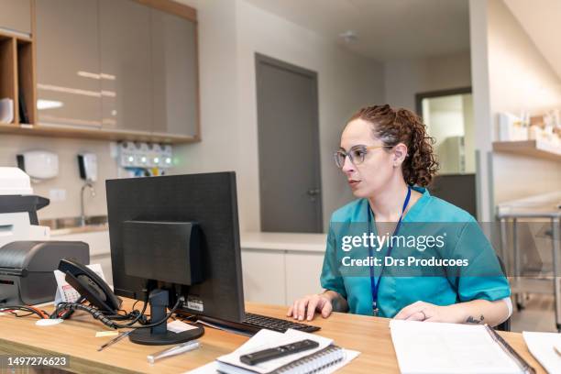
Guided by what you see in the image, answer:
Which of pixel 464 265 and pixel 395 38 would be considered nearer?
pixel 464 265

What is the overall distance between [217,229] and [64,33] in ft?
8.53

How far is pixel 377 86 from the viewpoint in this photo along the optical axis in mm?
6363

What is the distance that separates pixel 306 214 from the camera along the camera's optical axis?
4863mm

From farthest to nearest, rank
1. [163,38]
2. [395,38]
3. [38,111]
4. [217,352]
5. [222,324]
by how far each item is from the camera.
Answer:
[395,38]
[163,38]
[38,111]
[222,324]
[217,352]

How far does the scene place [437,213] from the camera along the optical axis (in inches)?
59.9

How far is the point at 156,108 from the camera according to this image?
379 cm

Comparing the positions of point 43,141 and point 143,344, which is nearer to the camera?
point 143,344

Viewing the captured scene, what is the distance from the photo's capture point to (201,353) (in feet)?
3.80

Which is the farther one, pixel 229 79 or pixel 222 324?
pixel 229 79

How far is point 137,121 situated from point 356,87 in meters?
2.93

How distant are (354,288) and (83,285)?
2.55 ft

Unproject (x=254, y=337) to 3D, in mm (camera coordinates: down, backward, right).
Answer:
(339, -1173, -59)

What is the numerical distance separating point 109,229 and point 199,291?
0.39 m

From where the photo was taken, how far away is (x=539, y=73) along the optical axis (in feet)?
19.5

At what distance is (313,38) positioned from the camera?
4.96m

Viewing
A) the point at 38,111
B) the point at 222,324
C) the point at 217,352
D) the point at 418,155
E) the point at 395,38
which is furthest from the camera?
the point at 395,38

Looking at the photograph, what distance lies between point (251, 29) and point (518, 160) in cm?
263

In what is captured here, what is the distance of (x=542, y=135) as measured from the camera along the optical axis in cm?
442

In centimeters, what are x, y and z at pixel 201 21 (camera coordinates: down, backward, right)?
(-133, -418, -64)

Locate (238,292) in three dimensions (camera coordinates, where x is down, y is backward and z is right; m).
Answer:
(0.23, -1.13, -0.09)

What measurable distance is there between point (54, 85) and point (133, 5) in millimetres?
906

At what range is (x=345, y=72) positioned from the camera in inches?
220
